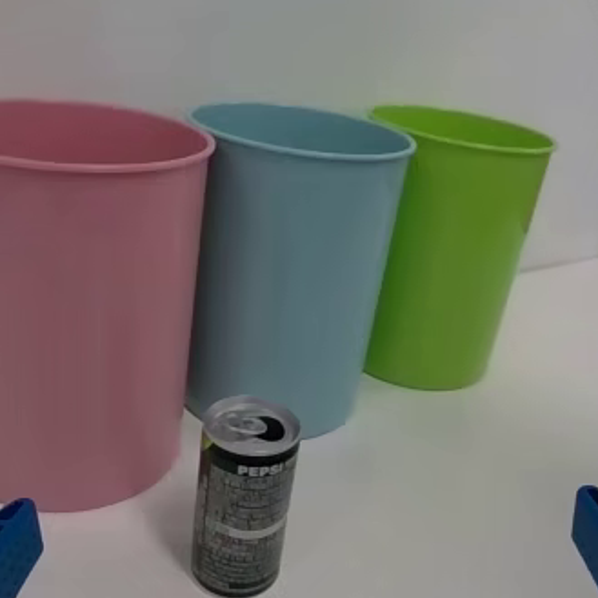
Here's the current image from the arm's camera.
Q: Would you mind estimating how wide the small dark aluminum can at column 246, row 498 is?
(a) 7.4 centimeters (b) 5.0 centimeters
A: (b)
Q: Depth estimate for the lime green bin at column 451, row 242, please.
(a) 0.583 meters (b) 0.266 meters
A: (a)
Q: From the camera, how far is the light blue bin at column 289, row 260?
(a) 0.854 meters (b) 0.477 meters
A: (b)
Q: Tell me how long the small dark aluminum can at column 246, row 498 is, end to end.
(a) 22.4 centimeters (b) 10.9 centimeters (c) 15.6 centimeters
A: (b)
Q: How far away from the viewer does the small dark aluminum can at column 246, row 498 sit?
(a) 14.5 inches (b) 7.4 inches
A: (a)
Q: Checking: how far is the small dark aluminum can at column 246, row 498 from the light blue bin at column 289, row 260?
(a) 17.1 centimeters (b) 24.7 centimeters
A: (a)
